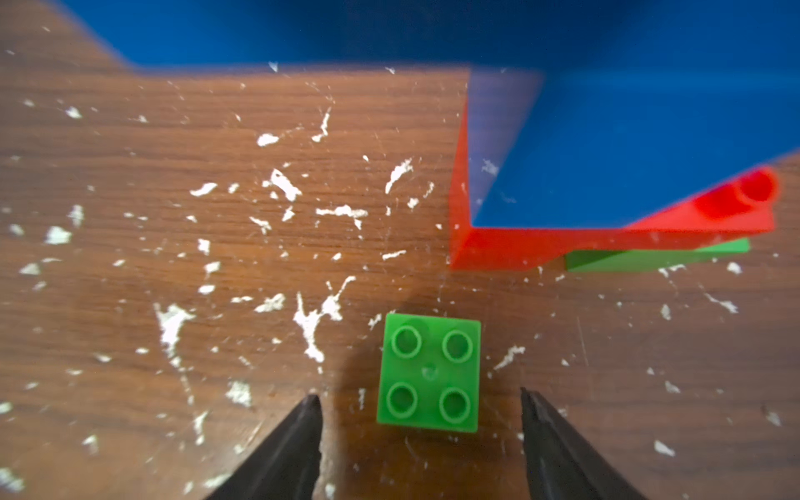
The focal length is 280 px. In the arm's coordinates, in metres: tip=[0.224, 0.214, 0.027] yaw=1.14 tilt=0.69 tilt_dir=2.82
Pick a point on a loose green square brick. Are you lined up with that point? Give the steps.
Loose green square brick: at (428, 373)
Going straight down, the gripper lands at: (415, 412)
Offset right in the image ≈ 0.005 m
Offset up in the image ≈ 0.013 m
Image right, in the arm's axes = (cos(yaw), sin(yaw)) = (cos(1.14), sin(1.14)) = (0.418, 0.909)
Image up, in the arm's axes = (-sin(yaw), cos(yaw)) = (-0.909, 0.418)
Move = offset right × image right + offset up × image up = 0.005 × (0.418, 0.909) + 0.013 × (-0.909, 0.418) = (-0.010, 0.010) m
New position = tip + move = (0.224, 0.214) + (-0.010, 0.010) = (0.214, 0.224) m
Distance to move = √((-0.010)² + 0.010²) = 0.014 m
Lined up (within 0.02 m)? 0.014 < 0.02, so yes
